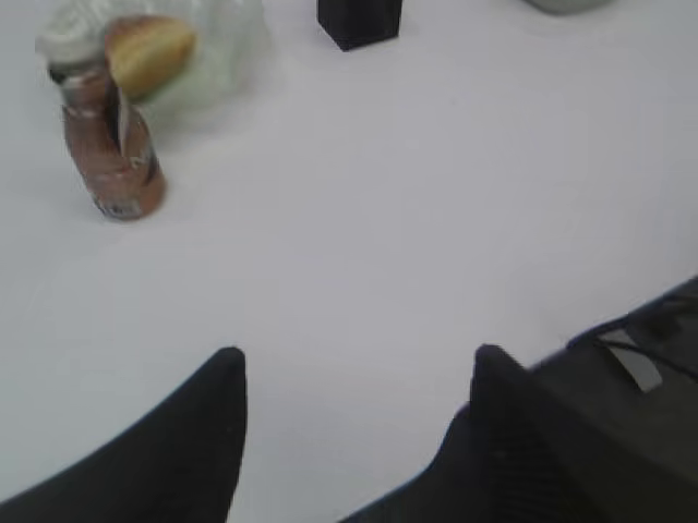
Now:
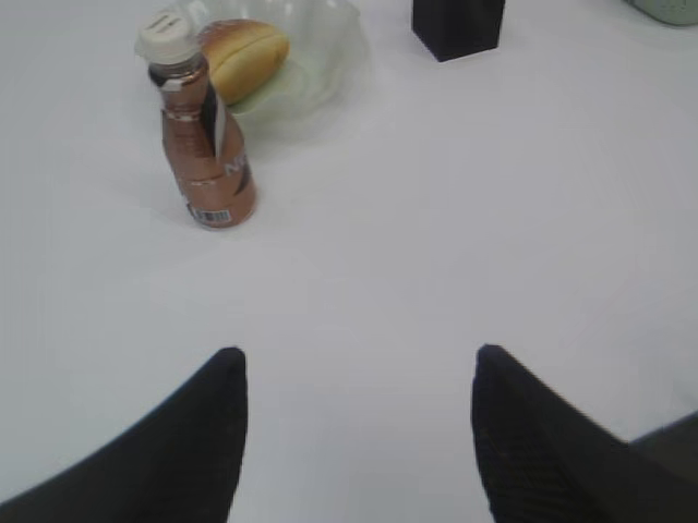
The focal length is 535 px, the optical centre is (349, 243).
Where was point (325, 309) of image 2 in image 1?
[239, 293]
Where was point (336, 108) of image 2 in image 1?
[244, 99]
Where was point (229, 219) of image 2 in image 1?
[138, 211]
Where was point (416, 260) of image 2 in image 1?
[324, 242]
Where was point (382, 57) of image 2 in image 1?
[288, 48]
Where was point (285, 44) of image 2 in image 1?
[190, 37]
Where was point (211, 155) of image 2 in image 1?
[115, 149]
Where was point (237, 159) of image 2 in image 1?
[143, 152]
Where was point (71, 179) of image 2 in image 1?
out of view
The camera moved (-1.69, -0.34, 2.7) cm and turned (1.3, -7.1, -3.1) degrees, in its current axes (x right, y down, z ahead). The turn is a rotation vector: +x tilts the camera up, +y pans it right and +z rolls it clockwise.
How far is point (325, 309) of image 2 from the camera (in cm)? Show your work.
Same point in image 1: (239, 293)
Lens distortion: small
Without the rotation = (239, 293) rotated by (-1.3, 7.1, 3.1) degrees = (304, 300)
Parallax in x = 304 - 325 = -21 px
Pixels from centre = 304 - 349 = -45 px
Depth = (focal length · move right - pixels from centre · move ahead) / parallax = (535 · (-1.69) - (-45) · 2.7) / (-21) = (-904.15 - (-121.5)) / (-21) = -782.65 / (-21) = 37.3 cm
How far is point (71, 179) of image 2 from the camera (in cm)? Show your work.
Same point in image 1: out of view, so can't triangulate
Depth ≈ 46.6 cm
